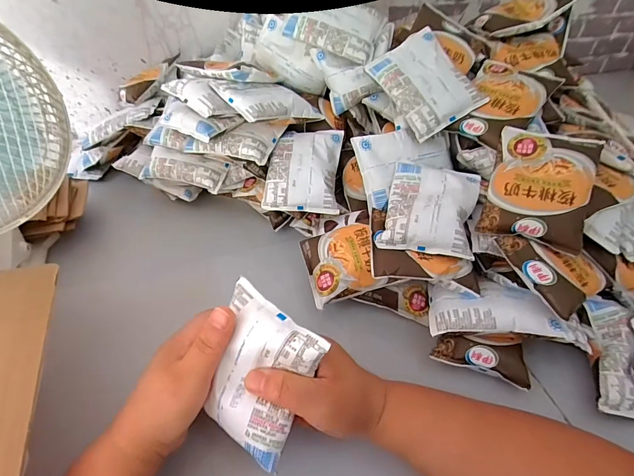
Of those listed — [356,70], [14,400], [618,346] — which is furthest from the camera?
[356,70]

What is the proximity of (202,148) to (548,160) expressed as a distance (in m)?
0.412

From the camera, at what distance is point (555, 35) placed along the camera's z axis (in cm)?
50.6

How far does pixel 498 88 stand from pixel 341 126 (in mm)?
209

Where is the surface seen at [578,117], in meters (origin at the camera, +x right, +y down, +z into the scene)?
(0.325, -0.149, 0.455)

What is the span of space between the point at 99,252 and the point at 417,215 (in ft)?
1.329

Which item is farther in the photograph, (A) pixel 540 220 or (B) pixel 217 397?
(A) pixel 540 220

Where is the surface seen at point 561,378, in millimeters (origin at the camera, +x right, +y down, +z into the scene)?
(247, 142, 370)

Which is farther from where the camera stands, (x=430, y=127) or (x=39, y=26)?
(x=39, y=26)

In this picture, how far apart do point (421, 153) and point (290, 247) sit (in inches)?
8.26

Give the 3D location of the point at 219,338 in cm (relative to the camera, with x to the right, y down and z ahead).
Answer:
(-7.3, 7.6, 27.6)

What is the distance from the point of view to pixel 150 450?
26.5 cm

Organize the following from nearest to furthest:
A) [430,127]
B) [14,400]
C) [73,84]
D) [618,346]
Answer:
[14,400]
[618,346]
[430,127]
[73,84]

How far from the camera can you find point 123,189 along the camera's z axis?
607 mm

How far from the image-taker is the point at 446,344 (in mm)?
375

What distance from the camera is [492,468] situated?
0.266 meters

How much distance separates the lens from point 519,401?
1.224 ft

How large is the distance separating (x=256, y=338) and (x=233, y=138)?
29.2 centimetres

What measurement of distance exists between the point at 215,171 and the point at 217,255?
0.399ft

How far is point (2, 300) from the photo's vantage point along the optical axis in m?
0.316

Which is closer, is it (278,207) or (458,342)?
(458,342)

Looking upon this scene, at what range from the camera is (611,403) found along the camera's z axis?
34.0 cm

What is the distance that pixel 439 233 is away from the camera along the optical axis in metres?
0.375
